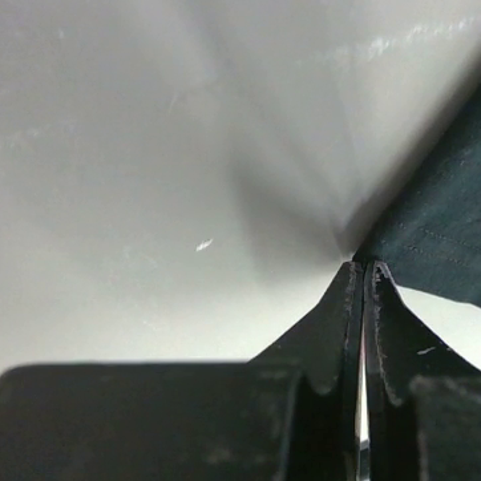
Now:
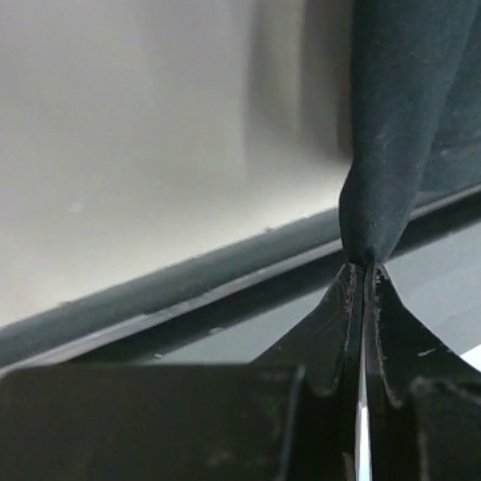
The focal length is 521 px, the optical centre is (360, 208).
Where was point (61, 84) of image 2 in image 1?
hidden
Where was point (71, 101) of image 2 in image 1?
hidden
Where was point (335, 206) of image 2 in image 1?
hidden
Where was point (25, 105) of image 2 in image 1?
hidden
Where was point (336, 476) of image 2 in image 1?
on the gripper
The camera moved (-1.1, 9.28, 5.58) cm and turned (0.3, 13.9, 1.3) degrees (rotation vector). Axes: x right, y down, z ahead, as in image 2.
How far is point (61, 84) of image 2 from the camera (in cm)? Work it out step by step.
Same point in image 1: hidden, so can't triangulate
Depth by eye ≈ 11.2 cm
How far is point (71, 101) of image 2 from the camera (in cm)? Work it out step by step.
Same point in image 1: hidden, so can't triangulate
Depth by eye ≈ 11.6 cm
